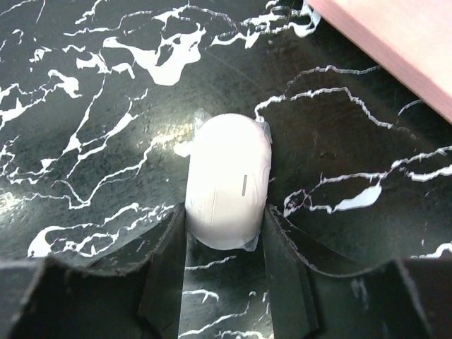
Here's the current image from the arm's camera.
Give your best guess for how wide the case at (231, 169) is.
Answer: Just about 39 mm.
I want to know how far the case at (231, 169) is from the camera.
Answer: I'd estimate 131 mm.
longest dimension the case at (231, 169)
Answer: Looks like 67 mm.
